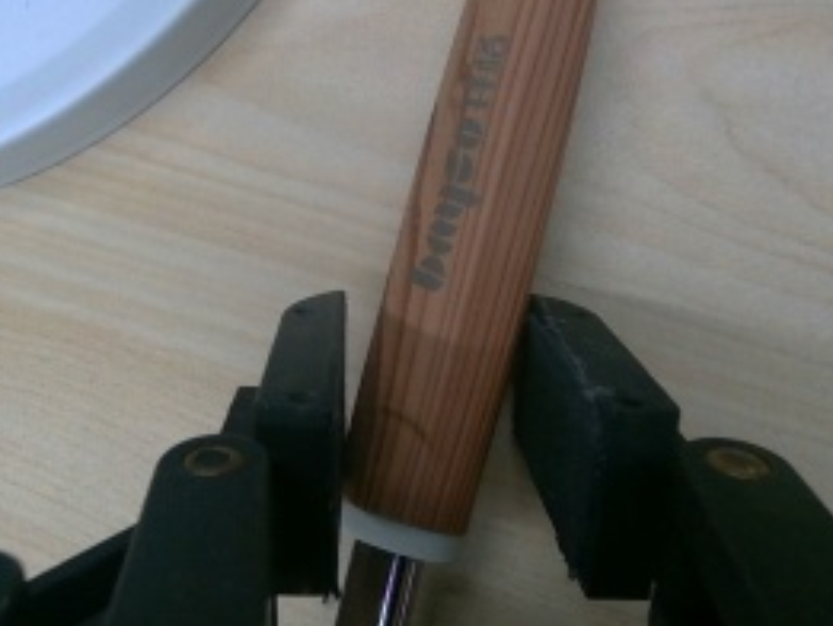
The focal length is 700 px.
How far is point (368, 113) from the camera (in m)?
0.123
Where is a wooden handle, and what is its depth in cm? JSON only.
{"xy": [461, 279], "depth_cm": 8.3}
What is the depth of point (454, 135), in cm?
8.4
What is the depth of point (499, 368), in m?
0.084
